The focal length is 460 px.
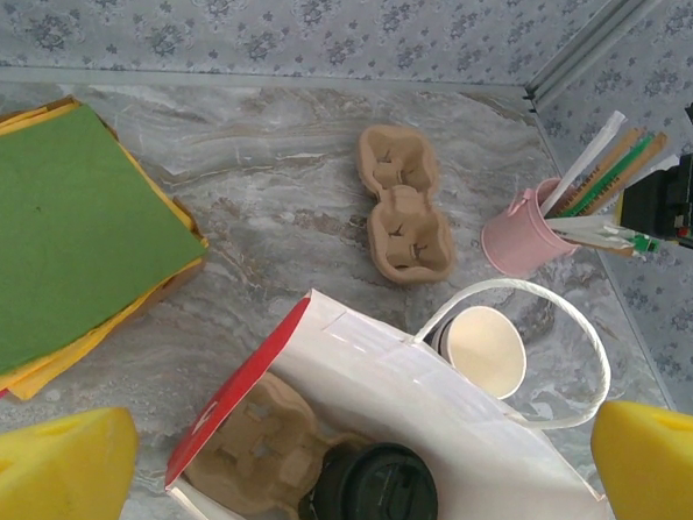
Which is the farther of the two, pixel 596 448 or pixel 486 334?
pixel 486 334

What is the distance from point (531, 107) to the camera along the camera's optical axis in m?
0.837

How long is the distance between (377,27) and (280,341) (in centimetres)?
53.1

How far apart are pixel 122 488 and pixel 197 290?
40.4cm

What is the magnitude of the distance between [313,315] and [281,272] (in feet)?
0.875

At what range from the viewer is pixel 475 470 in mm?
345

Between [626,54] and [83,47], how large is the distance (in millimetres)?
780

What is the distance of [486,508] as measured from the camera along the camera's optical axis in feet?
1.098

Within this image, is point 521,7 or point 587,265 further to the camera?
point 587,265

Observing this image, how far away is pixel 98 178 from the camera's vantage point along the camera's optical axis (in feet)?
1.409

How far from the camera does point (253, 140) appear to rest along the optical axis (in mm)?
573

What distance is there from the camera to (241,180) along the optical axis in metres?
0.546

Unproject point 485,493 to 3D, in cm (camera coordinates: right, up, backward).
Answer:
(10.5, -17.7, -34.1)

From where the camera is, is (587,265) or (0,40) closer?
(0,40)

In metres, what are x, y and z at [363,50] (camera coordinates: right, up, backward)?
(0.025, 0.300, -0.650)

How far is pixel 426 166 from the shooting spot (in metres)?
0.593

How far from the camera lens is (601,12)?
2.346 ft
